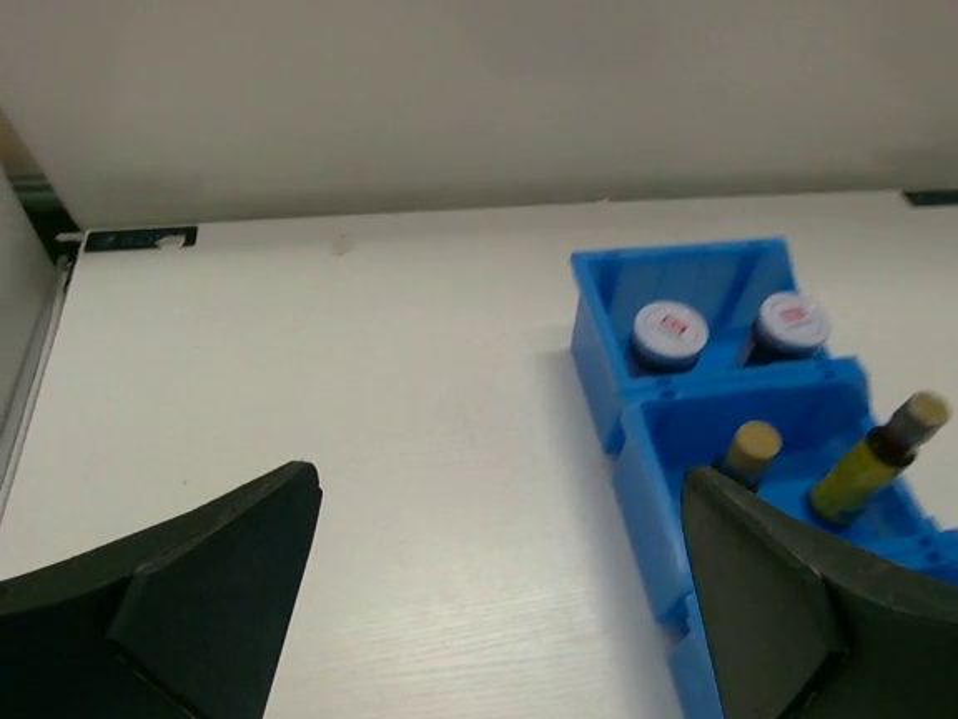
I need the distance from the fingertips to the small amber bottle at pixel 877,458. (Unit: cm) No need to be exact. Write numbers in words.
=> Forty-two centimetres
